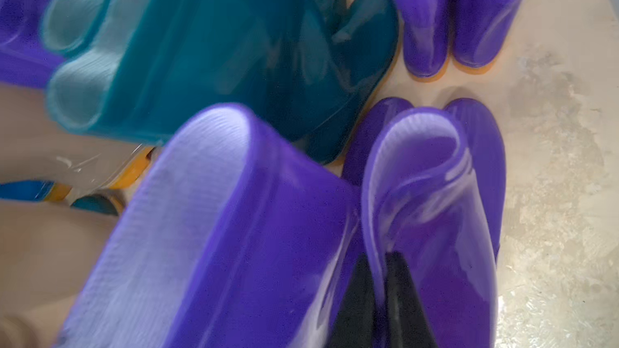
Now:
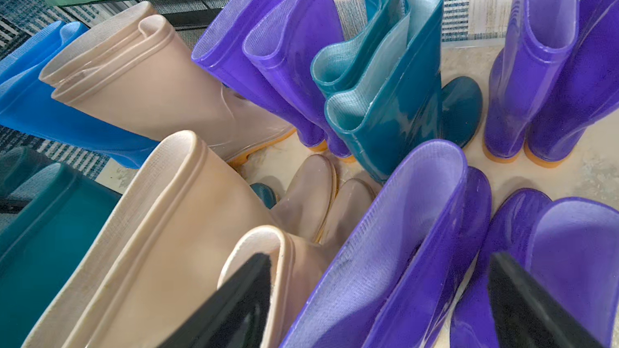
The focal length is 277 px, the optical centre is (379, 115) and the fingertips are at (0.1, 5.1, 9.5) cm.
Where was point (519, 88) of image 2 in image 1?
out of view
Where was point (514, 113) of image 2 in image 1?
[412, 19]
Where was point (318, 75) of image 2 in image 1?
[57, 38]
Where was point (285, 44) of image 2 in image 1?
out of view
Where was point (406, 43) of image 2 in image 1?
out of view
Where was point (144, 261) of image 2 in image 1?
out of view
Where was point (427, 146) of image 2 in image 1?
[192, 126]
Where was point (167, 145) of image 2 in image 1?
out of view
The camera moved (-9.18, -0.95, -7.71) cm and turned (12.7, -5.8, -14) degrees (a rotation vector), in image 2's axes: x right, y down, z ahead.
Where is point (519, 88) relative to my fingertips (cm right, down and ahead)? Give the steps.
Match in image 1: out of view, so can't triangulate
Depth by eye ≈ 27.0 cm
Right of the camera ≈ 13.6 cm
Down from the camera ≈ -2.4 cm
Offset = (right, down, depth) - fingertips = (13.6, -2.4, 27.0) - (0.1, 5.1, 9.5) = (13.5, -7.5, 17.5) cm
If I closed now, would that point be between the fingertips? no
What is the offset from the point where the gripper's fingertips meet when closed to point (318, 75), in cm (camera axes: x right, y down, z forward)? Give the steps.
Match in image 1: (57, 38)
Lens distortion: small
Without the rotation = (57, 38) rotated by (-12.7, 5.8, 14) degrees = (148, 44)
Shift in x = 148 - 318 = -170 px
Pixels from centre = 148 - 379 = -231 px
Depth = (focal length * move right - pixels from centre * move ahead) / shift = (277 * (-9.18) - (-231) * (-7.71)) / (-170) = (-2542.86 - 1781.01) / (-170) = -4323.87 / (-170) = 25.4 cm
Right of the camera ≈ -5.6 cm
Down from the camera ≈ -3.3 cm
Offset = (right, down, depth) - fingertips = (-5.6, -3.3, 25.4) - (0.1, 5.1, 9.5) = (-5.7, -8.4, 15.9) cm
If I closed now, would that point be between the fingertips? no
